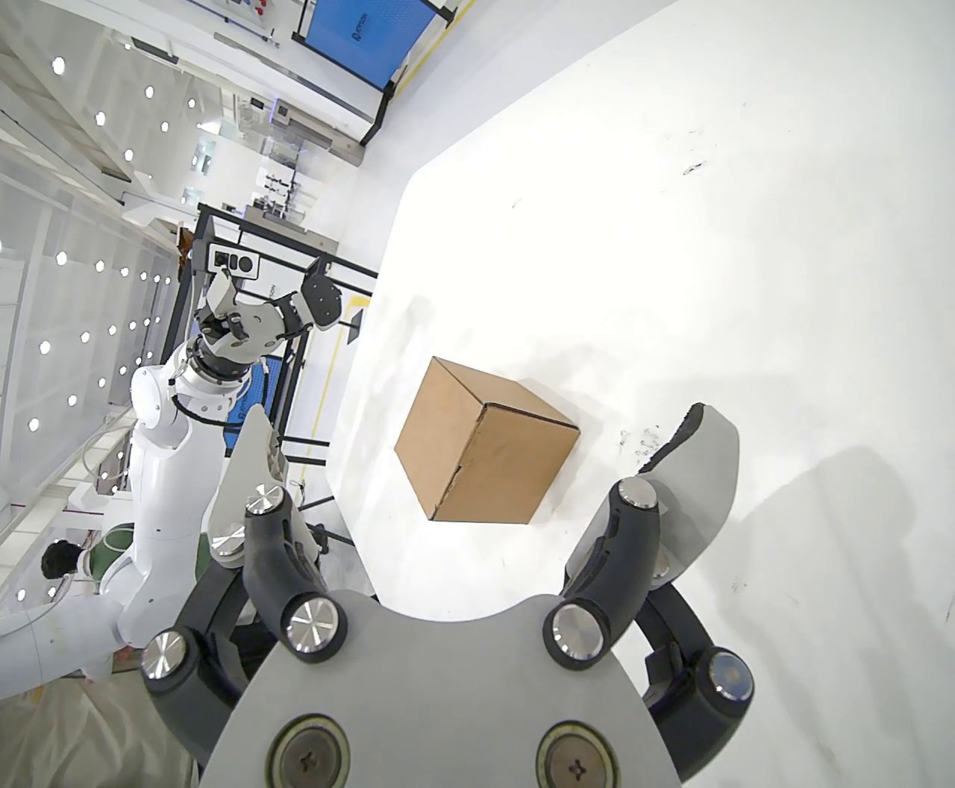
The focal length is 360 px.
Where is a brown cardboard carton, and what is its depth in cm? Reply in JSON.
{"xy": [482, 450], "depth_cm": 20.6}
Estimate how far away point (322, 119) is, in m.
3.770
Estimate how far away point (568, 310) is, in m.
0.265
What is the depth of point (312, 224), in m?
4.432
